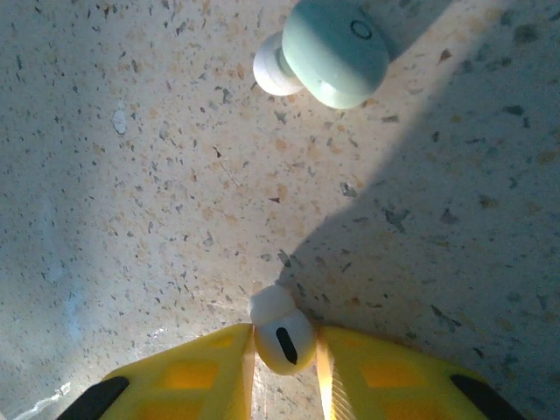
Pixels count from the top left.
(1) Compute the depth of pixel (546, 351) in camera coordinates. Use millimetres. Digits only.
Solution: 64
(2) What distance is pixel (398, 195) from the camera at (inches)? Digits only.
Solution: 2.8
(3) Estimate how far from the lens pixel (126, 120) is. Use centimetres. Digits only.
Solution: 11.1
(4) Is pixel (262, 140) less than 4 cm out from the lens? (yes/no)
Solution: No
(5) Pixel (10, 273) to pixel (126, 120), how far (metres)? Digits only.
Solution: 0.163
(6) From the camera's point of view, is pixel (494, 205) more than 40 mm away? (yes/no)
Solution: Yes
